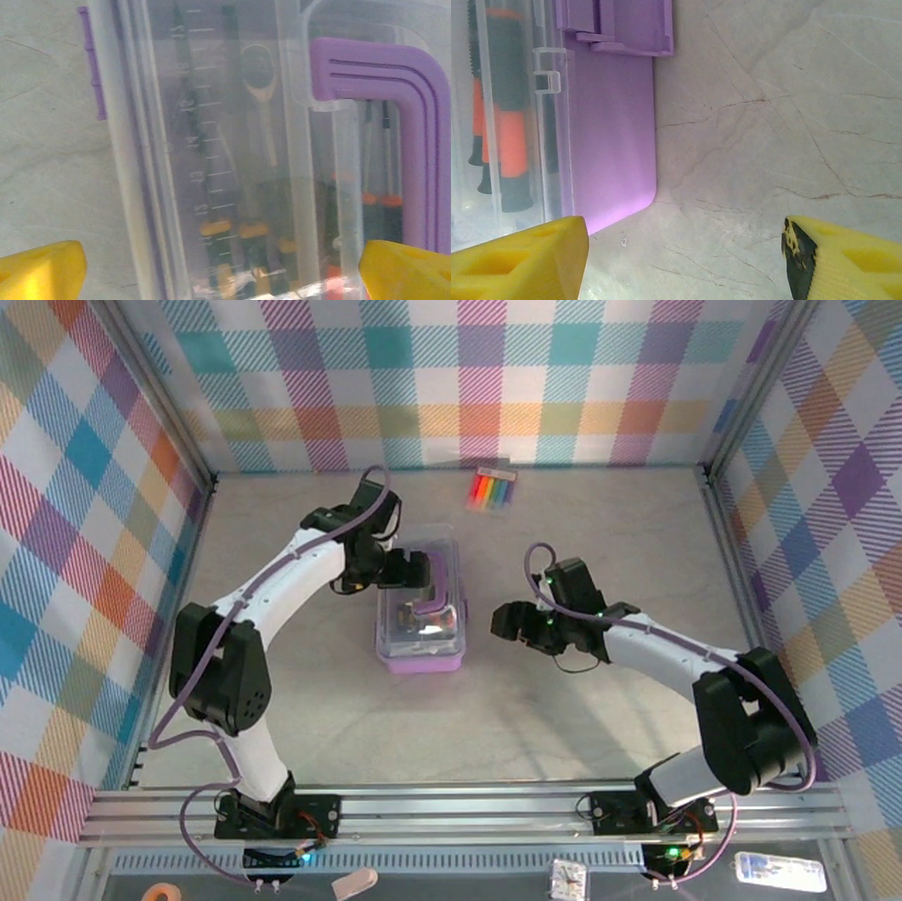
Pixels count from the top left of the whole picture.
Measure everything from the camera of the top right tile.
(1) What is the projected distance from the fingertips to the purple side latch at (615, 6) along the approach direction? In mm, please. Reply in plain English.
Solution: Roughly 102 millimetres ahead of the tips.
(2) Which direction, left or right, aligns the end effector with the purple side latch at (615, 6)? Reply in plain English.
Solution: left
(3) What up/down adjustment of the end effector, in its own frame, centers it on the purple side latch at (615, 6)? In mm, please. Reply in plain English.
Solution: Nudge it 56 millimetres up.
